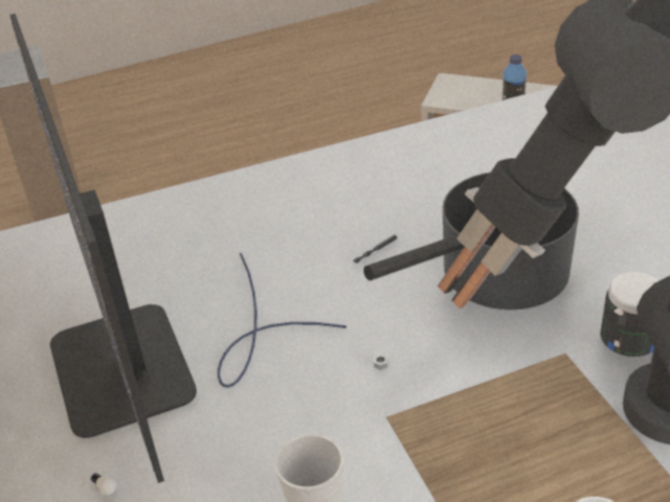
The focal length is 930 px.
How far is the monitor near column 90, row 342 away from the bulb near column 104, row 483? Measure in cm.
Estimated: 27 centimetres.

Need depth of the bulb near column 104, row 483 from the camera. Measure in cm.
Its depth is about 114 centimetres.

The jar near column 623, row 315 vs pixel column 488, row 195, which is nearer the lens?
Pixel column 488, row 195, I think.

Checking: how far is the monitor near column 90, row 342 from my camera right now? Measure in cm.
That's 136 centimetres.

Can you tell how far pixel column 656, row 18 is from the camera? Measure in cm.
The depth is 81 centimetres.

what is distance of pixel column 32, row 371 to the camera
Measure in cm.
I'd estimate 133 centimetres.

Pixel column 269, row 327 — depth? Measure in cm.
Roughly 137 centimetres.

